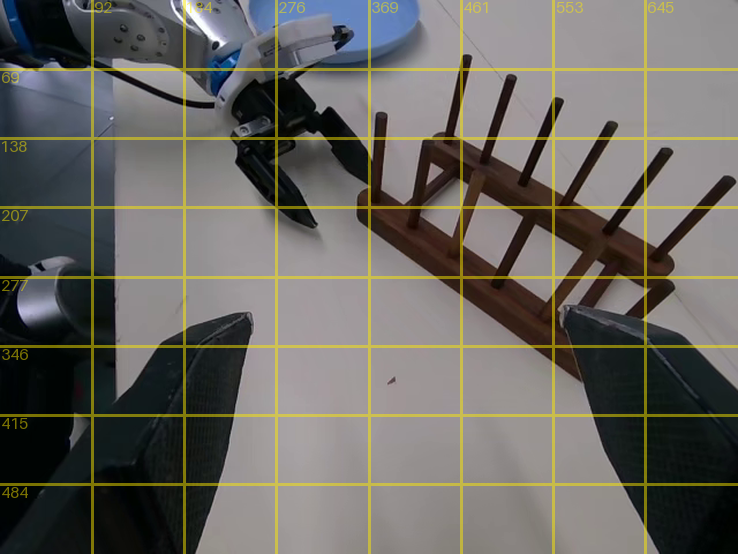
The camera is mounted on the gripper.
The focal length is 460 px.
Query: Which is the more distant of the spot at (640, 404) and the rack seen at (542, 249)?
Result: The rack seen at (542, 249)
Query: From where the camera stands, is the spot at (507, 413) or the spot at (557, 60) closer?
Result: The spot at (507, 413)
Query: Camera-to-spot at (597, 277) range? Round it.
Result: 30 cm
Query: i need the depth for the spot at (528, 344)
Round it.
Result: 29 cm
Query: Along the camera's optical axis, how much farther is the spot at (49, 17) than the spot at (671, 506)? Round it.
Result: 24 cm
